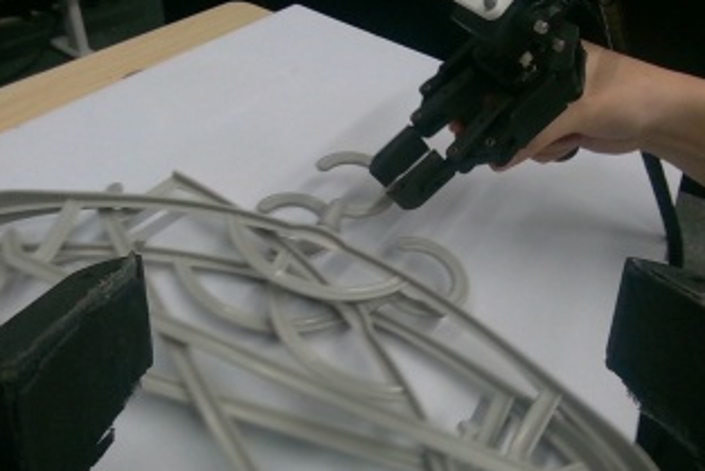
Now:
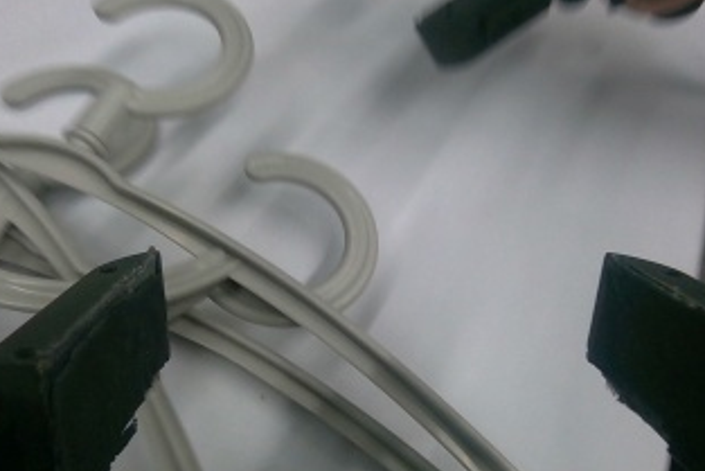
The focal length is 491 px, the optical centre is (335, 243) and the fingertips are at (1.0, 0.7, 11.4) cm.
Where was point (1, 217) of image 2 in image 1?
[285, 260]
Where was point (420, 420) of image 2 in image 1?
[503, 357]
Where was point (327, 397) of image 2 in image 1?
[452, 350]
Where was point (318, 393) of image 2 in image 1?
[447, 349]
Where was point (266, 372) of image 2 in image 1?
[419, 340]
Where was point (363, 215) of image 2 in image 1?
[461, 269]
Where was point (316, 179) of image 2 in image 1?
[434, 250]
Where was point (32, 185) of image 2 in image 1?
[301, 246]
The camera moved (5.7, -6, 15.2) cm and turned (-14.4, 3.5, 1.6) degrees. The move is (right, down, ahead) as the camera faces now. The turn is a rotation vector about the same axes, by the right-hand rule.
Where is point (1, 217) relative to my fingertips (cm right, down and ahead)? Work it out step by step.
Match in image 1: (285, 260)
Lens distortion: small
With the camera's turn undone = (285, 260) rotated by (14.4, -3.5, -1.6) degrees = (252, 136)
Shift in x = 252 - 1 = 251 px
Pixels from centre = 252 - 335 = -83 px
Depth = (focal length * move right - pixels from centre * move ahead) / shift = (491 * 5.7 - (-83) * 15.2) / 251 = (2798.7 - (-1261.6)) / 251 = 4060.3 / 251 = 16.2 cm
Right of the camera ~ -11.2 cm
Down from the camera ~ -0.9 cm
From the fingertips = (right, down, depth) - fingertips = (-11.2, -0.9, 16.2) - (1.0, 0.7, 11.4) = (-12.2, -1.6, 4.8) cm
Is that point where the fingertips would close? no
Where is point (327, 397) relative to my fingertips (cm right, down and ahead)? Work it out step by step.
Match in image 1: (452, 350)
Lens distortion: small
With the camera's turn undone = (452, 350) rotated by (14.4, -3.5, -1.6) degrees = (420, 222)
Shift in y = 222 - 397 = -175 px
Pixels from centre = 222 - 243 = -21 px
Depth = (focal length * move down - pixels from centre * move ahead) / shift = (491 * (-6) - (-21) * 15.2) / (-175) = (-2946 - (-319.2)) / (-175) = -2626.8 / (-175) = 15.0 cm
Right of the camera = (x - centre x) * depth / focal length = (327 - 335) * 15.0 / 491 = -0.2 cm
Down from the camera = (y - centre y) * depth / focal length = (397 - 243) * 15.0 / 491 = 4.7 cm
From the fingertips = (right, down, depth) - fingertips = (-0.2, 4.7, 15.0) - (1.0, 0.7, 11.4) = (-1.2, 4.0, 3.6) cm
Is that point where the fingertips would close? no
